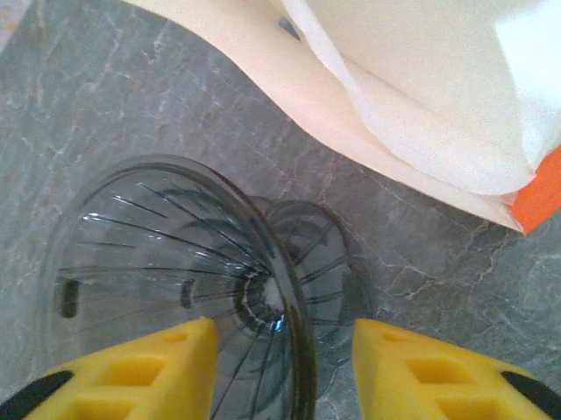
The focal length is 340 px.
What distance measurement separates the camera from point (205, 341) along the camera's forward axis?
8.0 centimetres

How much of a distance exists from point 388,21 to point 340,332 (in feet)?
0.45

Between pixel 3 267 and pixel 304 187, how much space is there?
0.29 meters

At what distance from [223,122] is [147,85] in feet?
0.23

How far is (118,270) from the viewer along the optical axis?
12.8 cm

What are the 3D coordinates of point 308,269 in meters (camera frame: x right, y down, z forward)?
(0.011, 0.029, 0.161)

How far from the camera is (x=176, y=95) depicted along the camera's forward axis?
0.21 m

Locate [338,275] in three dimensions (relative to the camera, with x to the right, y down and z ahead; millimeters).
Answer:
(25, 31, 154)

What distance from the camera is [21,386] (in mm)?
272

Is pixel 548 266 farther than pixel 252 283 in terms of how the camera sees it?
No

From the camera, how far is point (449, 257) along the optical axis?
13.4cm

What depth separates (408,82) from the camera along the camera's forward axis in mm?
141

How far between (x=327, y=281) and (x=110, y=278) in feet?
0.30

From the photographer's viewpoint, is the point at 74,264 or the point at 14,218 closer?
the point at 74,264

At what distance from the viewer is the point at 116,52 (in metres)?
0.24

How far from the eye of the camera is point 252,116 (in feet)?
0.60

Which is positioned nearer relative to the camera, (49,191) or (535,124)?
(535,124)
